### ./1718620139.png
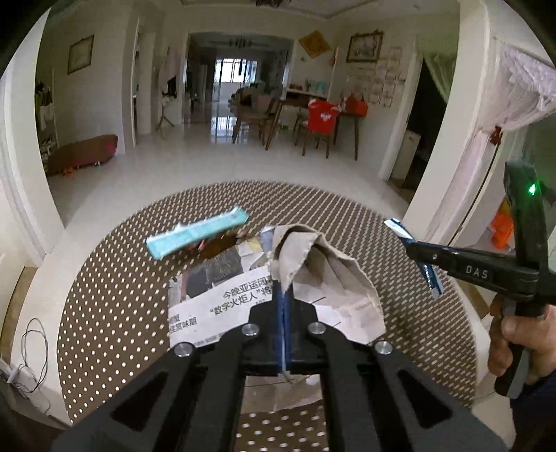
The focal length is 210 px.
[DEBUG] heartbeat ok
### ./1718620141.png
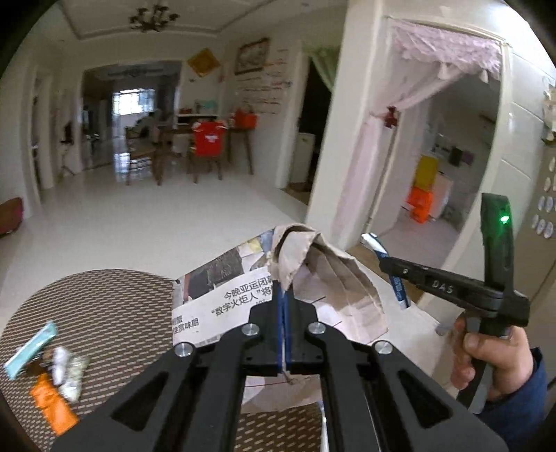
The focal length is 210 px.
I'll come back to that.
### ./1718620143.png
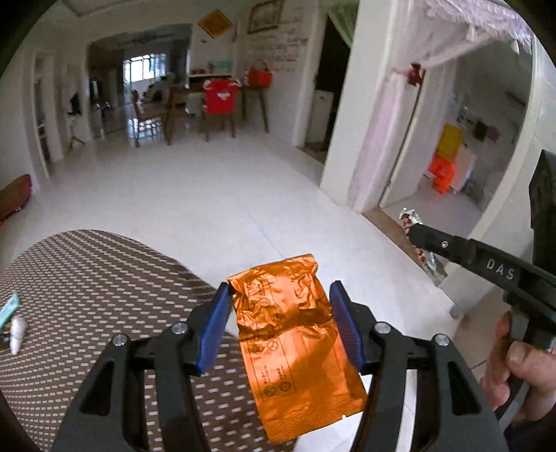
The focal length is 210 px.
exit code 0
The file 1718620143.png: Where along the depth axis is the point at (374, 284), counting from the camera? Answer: 115.4 cm.
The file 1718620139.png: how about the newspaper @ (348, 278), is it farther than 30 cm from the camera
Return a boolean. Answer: False
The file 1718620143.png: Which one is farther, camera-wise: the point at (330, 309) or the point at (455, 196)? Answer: The point at (455, 196).
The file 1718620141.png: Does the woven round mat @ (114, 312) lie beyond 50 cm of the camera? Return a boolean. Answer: False
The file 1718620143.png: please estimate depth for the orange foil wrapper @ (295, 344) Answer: 10.8 cm.
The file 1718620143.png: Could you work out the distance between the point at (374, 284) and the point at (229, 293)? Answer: 122.8 cm.
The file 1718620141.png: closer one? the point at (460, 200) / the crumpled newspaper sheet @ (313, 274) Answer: The crumpled newspaper sheet @ (313, 274).
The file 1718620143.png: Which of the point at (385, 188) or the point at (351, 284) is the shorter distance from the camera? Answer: The point at (351, 284).
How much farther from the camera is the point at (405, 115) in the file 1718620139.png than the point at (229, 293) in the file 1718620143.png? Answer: 200.8 cm.
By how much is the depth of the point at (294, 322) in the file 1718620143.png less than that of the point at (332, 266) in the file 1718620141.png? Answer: 2.3 cm.
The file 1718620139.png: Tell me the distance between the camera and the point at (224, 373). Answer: 5.5 cm.
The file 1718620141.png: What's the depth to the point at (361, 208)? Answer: 169.8 cm.
